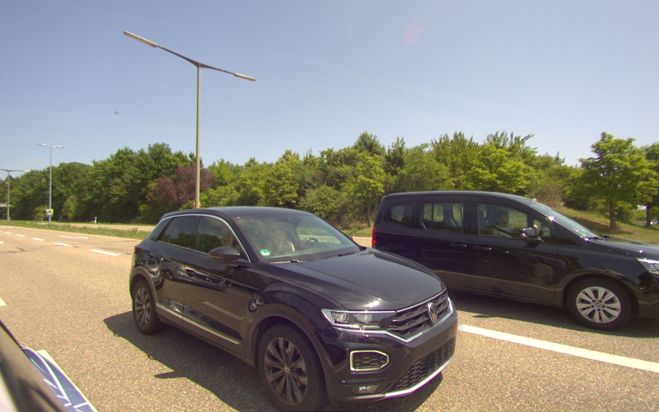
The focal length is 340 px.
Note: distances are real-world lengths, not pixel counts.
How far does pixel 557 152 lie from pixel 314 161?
2847cm

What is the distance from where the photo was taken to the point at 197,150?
17102 millimetres

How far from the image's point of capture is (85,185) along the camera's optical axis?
68.7m

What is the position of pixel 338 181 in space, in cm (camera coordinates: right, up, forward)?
(144, 227, 3411)

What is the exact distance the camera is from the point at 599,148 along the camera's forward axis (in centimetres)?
2523

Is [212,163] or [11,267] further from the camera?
[212,163]

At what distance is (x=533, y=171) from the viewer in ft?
92.9

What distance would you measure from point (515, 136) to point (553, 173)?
503 centimetres

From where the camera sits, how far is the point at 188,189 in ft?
154

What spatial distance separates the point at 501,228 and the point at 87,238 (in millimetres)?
24606

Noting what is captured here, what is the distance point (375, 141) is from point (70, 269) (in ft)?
116

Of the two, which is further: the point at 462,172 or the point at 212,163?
the point at 212,163

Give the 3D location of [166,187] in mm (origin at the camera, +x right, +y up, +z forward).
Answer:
(-21454, 2289, 46573)

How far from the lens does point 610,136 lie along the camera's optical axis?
2547 cm

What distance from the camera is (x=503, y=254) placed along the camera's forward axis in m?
4.89

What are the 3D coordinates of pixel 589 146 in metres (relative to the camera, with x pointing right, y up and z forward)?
(20.03, 4.28, 25.84)

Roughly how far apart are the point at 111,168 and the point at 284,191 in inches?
1691

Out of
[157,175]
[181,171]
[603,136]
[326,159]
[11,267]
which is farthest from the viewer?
[157,175]

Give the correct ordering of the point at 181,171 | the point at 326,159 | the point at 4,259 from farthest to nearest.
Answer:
the point at 181,171 > the point at 326,159 > the point at 4,259

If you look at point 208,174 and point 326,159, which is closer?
point 326,159

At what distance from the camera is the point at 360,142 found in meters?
40.9

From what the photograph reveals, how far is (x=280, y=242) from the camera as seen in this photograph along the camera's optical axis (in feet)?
14.0

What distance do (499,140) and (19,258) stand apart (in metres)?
39.8
